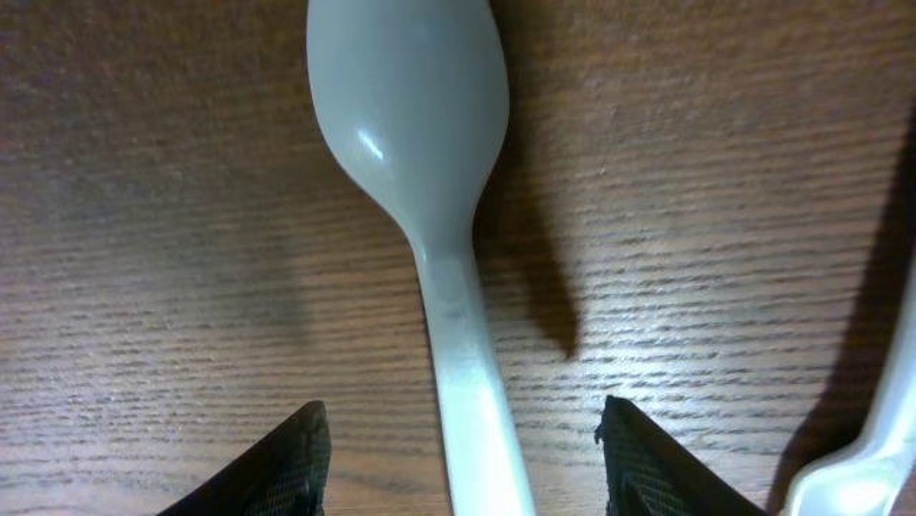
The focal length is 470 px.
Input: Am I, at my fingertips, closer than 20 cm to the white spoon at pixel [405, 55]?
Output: Yes.
